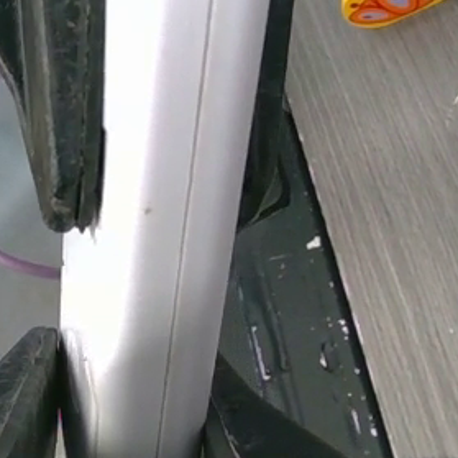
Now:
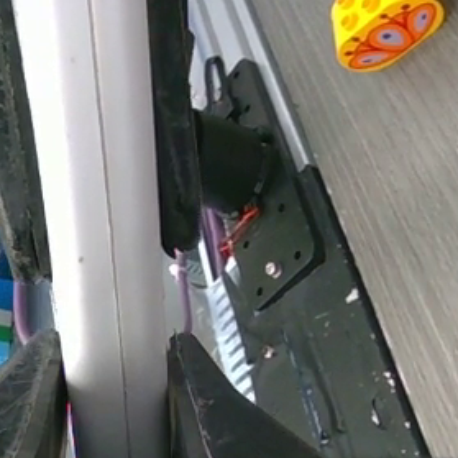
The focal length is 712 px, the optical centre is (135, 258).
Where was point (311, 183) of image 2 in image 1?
[284, 127]
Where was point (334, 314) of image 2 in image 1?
[291, 257]
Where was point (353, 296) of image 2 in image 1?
[315, 243]
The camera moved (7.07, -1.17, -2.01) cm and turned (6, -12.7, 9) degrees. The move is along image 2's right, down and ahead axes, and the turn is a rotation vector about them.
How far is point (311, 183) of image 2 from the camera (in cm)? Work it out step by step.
Same point in image 1: (284, 127)
Lens distortion: small
Without the rotation = (284, 127) rotated by (-6, 12.7, -9) degrees = (437, 161)
Shift in x = 437 - 311 = 126 px
Pixels from centre = 437 - 135 = 302 px
Depth = (focal length · move right - pixels from centre · move ahead) / shift = (712 · 7.07 - 302 · (-2.01)) / 126 = (5033.84 - (-607.02)) / 126 = 5640.86 / 126 = 44.8 cm
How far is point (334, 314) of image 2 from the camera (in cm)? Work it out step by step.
Same point in image 1: (291, 257)
Lens distortion: small
Without the rotation = (291, 257) rotated by (-6, 12.7, -9) degrees = (472, 295)
Shift in x = 472 - 334 = 138 px
Pixels from centre = 472 - 135 = 337 px
Depth = (focal length · move right - pixels from centre · move ahead) / shift = (712 · 7.07 - 337 · (-2.01)) / 138 = (5033.84 - (-677.37)) / 138 = 5711.21 / 138 = 41.4 cm
